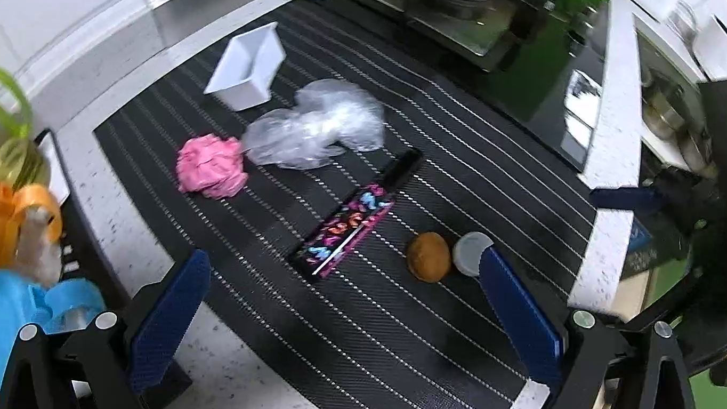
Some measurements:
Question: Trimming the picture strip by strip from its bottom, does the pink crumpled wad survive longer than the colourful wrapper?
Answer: Yes.

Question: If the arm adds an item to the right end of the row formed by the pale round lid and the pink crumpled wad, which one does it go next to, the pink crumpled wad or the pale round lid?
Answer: The pale round lid.

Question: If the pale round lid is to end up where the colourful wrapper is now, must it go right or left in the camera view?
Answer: Left.

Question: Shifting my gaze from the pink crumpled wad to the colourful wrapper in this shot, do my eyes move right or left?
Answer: Right.

